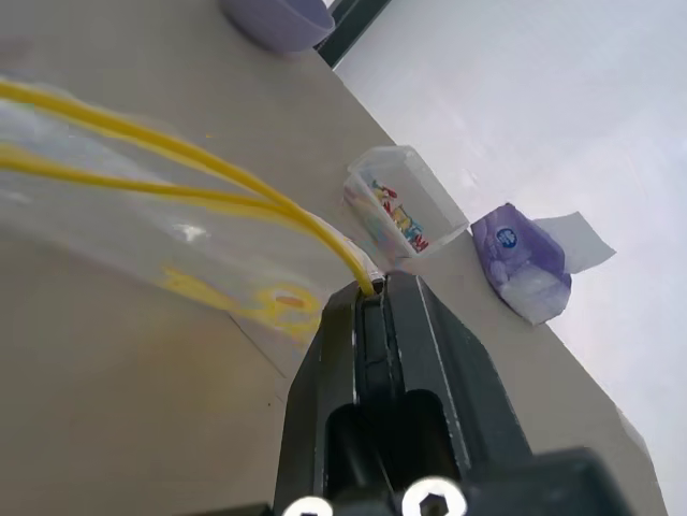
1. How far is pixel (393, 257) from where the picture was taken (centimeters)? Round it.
38
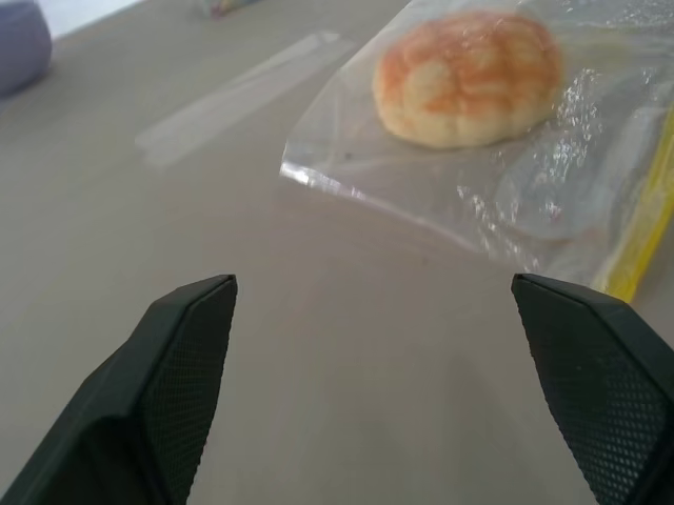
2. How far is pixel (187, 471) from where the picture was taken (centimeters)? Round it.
7
